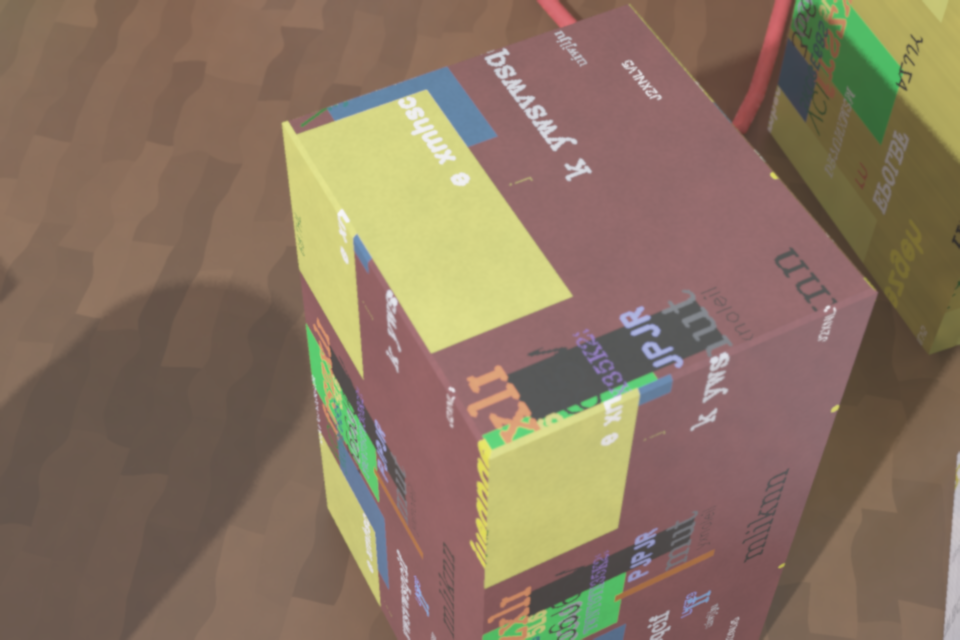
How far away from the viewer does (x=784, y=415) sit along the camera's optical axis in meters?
0.267

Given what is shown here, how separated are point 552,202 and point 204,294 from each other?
176mm

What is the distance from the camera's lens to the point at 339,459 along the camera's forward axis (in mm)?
336

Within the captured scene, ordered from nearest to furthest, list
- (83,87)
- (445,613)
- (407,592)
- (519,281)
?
(519,281) → (445,613) → (407,592) → (83,87)

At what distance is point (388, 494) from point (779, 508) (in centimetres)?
7.5

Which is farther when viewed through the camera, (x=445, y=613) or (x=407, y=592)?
(x=407, y=592)

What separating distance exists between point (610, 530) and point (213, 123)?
229 millimetres

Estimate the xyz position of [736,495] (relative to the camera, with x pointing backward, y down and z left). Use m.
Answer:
(-0.282, 0.032, -0.046)

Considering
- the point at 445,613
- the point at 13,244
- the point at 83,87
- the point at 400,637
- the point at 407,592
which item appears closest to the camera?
the point at 445,613

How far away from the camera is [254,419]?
388 mm

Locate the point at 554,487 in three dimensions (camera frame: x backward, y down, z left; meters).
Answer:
(-0.245, 0.026, -0.012)

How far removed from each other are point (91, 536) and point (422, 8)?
7.94 inches

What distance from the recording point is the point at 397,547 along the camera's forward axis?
12.35 inches

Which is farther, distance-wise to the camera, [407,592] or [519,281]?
[407,592]

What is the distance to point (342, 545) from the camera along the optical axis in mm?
367

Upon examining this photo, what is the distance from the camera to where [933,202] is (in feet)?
1.245

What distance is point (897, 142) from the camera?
1.270ft

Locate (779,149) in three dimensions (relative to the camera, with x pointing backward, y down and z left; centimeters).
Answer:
(-44.9, -4.9, -8.6)

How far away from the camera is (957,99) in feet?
1.172

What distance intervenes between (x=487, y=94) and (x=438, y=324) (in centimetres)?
5.2

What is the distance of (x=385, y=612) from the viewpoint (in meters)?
0.353

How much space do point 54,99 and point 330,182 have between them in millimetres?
223

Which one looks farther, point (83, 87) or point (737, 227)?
point (83, 87)
